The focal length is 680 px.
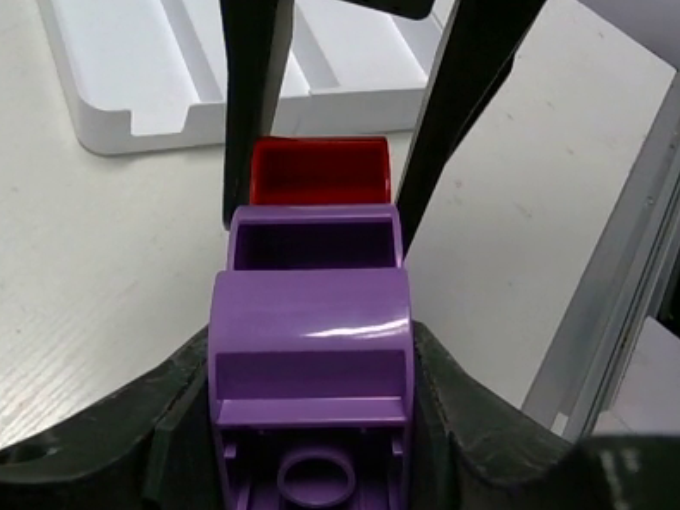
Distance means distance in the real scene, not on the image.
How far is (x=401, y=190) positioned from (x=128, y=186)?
253 mm

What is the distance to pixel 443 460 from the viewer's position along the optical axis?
78 mm

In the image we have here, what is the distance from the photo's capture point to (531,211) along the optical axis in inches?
19.02

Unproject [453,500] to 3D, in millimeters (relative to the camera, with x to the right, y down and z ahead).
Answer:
(11, 25, 67)

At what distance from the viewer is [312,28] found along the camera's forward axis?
459 millimetres

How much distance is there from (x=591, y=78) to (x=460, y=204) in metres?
0.24

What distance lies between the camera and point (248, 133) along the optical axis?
0.17 metres

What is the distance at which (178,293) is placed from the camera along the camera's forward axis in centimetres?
35.6

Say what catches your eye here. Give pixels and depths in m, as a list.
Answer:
- purple brick [312, 357]: 0.104 m

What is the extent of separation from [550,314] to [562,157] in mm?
152

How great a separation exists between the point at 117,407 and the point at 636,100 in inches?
24.40

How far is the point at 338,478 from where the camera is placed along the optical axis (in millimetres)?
116

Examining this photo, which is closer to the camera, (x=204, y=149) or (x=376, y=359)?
(x=376, y=359)

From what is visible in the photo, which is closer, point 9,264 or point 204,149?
point 9,264

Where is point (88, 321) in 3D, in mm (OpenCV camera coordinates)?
(-123, 33, 332)

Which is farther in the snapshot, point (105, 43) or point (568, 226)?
point (568, 226)

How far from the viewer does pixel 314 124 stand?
0.43m

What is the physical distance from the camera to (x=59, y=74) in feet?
1.34
